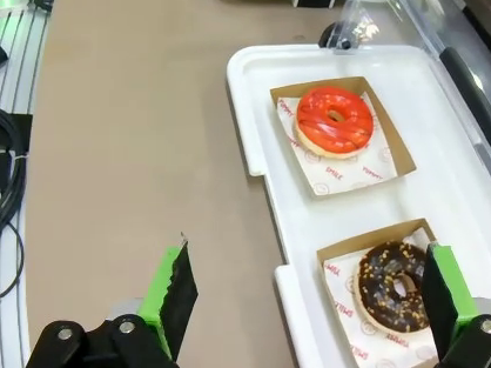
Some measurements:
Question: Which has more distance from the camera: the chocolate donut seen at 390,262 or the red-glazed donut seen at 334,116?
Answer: That's the red-glazed donut.

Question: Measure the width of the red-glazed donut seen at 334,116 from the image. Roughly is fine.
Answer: roughly 9cm

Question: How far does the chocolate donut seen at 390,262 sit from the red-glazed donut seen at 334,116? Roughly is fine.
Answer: Looks like 18cm.

